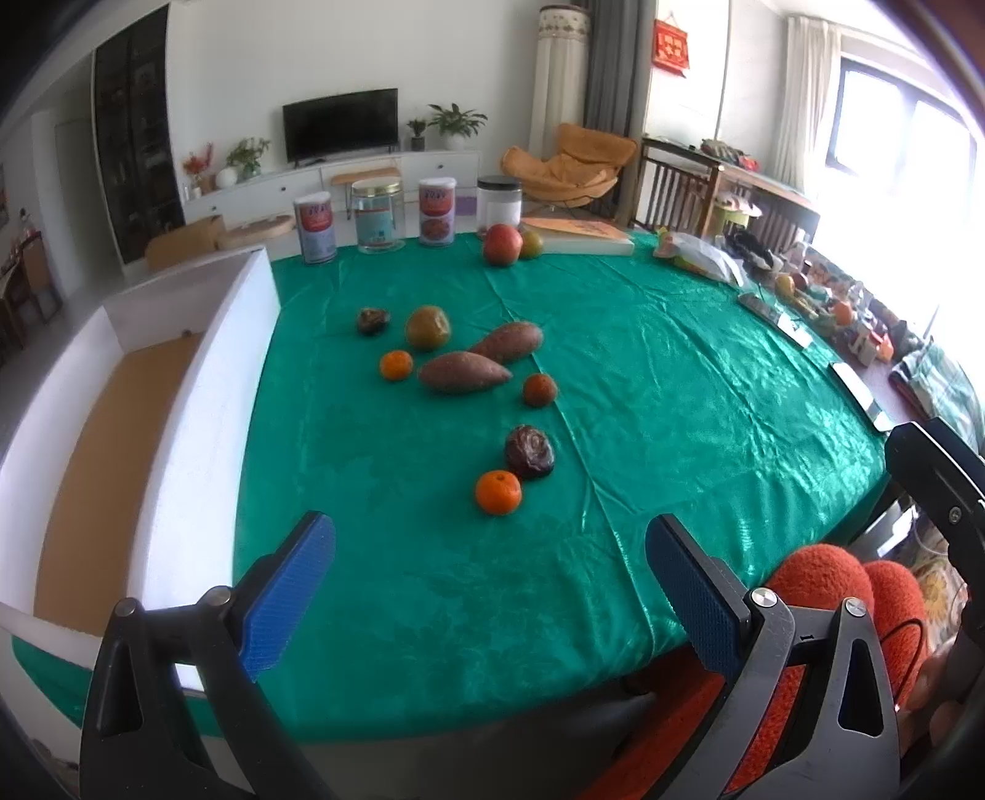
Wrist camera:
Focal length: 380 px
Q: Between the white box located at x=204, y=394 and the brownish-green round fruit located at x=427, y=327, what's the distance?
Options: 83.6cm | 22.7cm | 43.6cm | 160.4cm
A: 22.7cm
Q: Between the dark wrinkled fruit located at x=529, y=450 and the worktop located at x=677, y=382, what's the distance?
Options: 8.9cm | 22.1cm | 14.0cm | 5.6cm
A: 22.1cm
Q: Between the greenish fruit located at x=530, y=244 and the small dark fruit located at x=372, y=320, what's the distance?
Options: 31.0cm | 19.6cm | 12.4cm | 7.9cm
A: 31.0cm
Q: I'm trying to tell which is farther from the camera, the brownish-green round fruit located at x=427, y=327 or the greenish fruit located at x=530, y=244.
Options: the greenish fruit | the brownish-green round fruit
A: the greenish fruit
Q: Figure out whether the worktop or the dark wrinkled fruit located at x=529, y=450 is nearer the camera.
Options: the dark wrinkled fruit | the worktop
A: the dark wrinkled fruit
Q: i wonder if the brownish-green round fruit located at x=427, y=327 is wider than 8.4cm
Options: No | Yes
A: No
